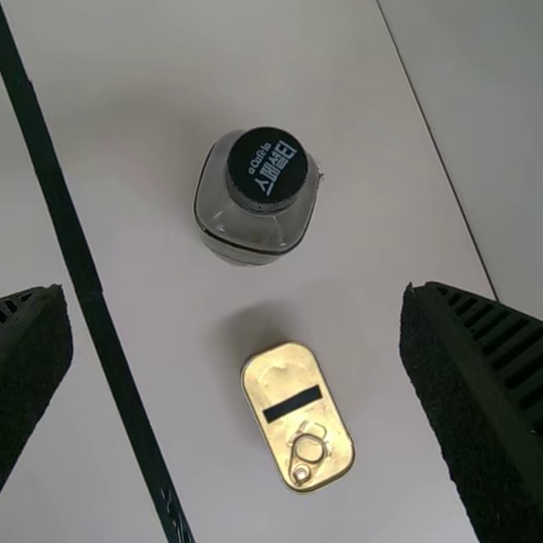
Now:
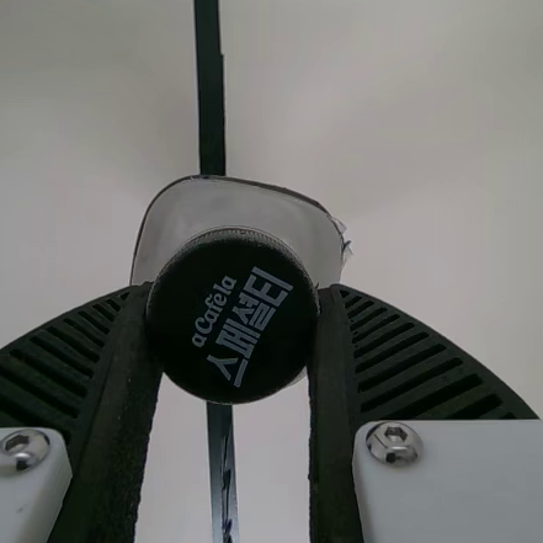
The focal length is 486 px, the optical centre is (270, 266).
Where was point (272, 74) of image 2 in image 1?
[80, 83]
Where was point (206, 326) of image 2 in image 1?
moved
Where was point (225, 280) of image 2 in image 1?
moved
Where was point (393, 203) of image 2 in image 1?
hidden
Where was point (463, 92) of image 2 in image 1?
[255, 47]
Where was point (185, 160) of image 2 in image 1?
[24, 180]
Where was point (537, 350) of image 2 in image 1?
[397, 245]
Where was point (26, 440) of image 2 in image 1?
on the gripper
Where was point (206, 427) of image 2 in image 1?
[116, 410]
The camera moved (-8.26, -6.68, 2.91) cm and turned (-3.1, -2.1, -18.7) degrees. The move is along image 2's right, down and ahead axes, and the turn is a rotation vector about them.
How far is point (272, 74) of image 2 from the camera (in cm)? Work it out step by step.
Match in image 1: (80, 83)
Lens distortion: small
With the camera's turn undone = (80, 83) rotated by (3.1, 2.1, 18.7) degrees = (169, 5)
Disparity in x = 169 - 272 = -103 px
Pixels from centre = 169 - 270 = -101 px
Depth = (focal length * move right - pixels from centre * move ahead) / disparity = (486 * (-8.26) - (-101) * 2.91) / (-103) = (-4014.36 - (-293.91)) / (-103) = -3720.45 / (-103) = 36.1 cm
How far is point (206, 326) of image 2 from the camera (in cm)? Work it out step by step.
Match in image 1: it moved, so can't triangulate
Estimated depth: about 10.8 cm
